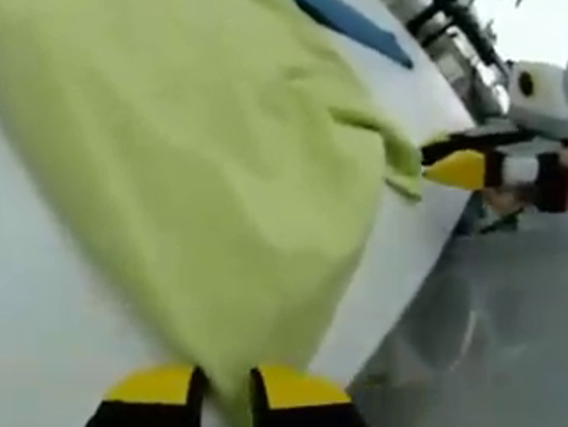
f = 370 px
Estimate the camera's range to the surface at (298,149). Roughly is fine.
207 mm
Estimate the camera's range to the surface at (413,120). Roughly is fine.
402 mm
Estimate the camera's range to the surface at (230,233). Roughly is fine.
136 mm
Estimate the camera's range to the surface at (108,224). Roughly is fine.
111 mm
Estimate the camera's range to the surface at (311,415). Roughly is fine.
84 mm
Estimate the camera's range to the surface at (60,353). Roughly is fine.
92 mm
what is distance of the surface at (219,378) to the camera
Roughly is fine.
117 mm
